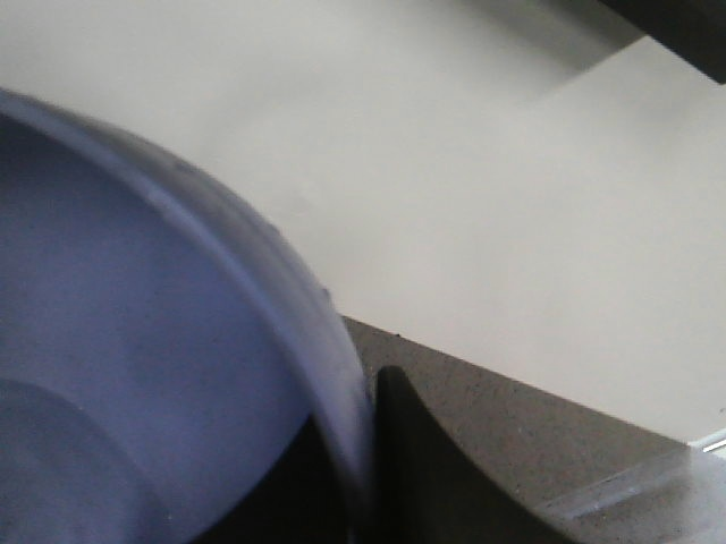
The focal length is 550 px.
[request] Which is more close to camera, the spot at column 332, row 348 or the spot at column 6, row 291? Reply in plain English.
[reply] The nearer one is the spot at column 332, row 348.
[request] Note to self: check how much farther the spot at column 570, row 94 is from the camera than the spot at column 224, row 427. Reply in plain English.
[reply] That's about 6.5 inches.
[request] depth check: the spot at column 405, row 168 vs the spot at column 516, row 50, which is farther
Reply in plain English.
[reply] That would be the spot at column 405, row 168.
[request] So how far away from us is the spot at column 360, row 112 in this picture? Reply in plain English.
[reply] 13.1 inches from the camera.
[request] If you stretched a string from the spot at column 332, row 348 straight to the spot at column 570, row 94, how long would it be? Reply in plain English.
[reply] About 10.8 inches apart.
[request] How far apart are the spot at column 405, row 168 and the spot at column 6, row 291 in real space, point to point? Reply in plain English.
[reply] My estimate is 9.8 inches.
